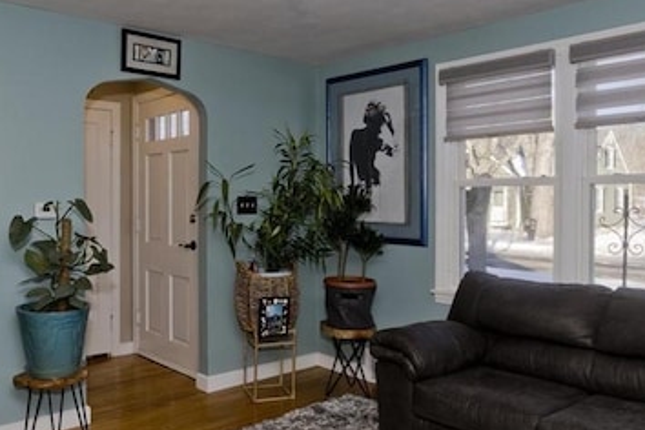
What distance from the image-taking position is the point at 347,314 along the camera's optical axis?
4.00 m

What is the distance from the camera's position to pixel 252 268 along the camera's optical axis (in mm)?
3955

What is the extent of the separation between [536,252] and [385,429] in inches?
57.3

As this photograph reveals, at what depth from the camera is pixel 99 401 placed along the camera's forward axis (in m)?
3.82

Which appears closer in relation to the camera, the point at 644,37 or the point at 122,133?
the point at 644,37

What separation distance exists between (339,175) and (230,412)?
1.99 metres

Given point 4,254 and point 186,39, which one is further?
point 186,39

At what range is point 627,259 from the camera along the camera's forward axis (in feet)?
11.0

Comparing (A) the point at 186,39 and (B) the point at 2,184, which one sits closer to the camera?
(B) the point at 2,184

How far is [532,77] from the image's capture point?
3.62 metres

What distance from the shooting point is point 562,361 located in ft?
9.87

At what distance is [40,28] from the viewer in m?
3.20

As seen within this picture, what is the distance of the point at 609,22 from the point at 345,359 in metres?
2.78

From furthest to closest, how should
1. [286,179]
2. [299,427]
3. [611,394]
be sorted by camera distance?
1. [286,179]
2. [299,427]
3. [611,394]

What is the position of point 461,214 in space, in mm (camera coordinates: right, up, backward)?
(931, 7, -4062)

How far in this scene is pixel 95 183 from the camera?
472cm

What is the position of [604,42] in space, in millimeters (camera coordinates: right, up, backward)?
(1495, 926, -3288)

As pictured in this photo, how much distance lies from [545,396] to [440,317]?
4.31 ft

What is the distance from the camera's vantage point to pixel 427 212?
4131mm

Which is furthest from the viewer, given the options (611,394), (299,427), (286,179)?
(286,179)

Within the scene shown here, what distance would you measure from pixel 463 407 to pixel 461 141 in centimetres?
191

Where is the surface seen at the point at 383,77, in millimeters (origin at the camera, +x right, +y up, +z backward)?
(433, 1013, -4331)

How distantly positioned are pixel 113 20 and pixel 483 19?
2.27m
